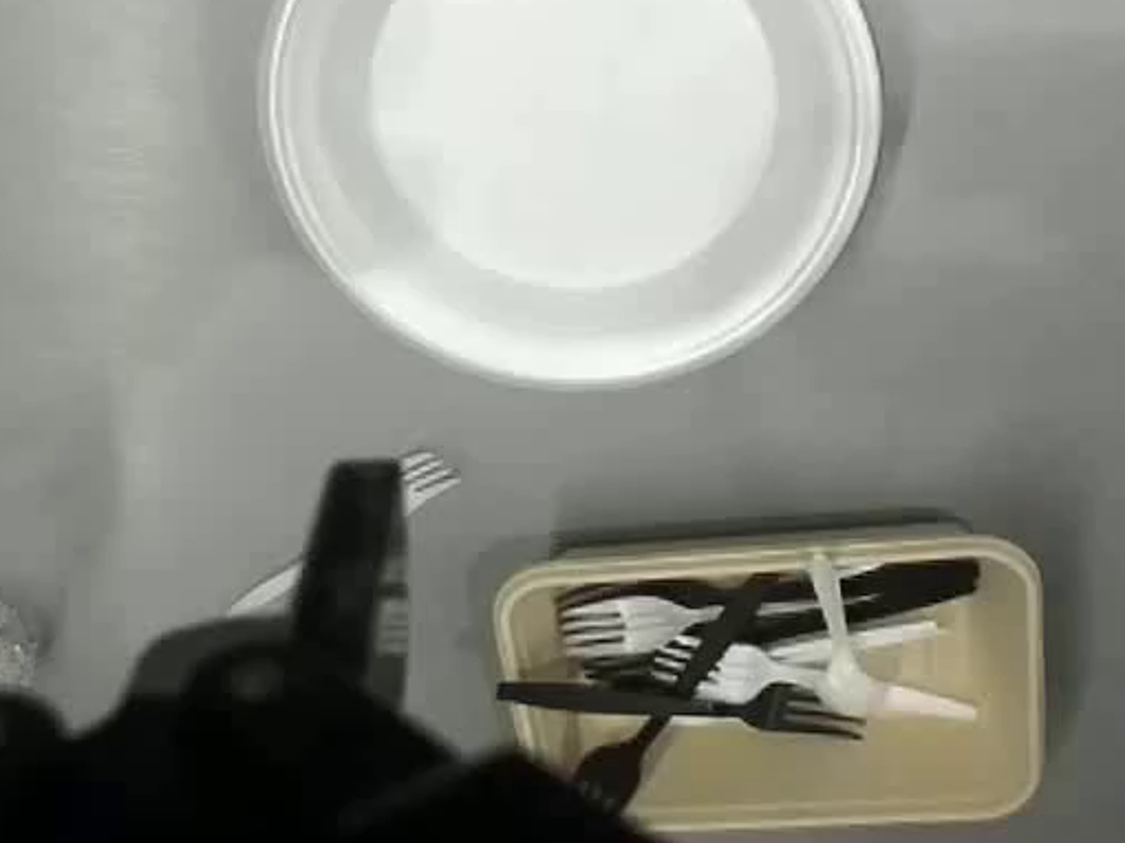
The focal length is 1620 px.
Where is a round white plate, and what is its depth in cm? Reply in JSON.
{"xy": [568, 87], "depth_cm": 60.7}
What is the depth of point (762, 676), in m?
0.71
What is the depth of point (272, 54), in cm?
59.8
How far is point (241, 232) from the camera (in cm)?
65.1
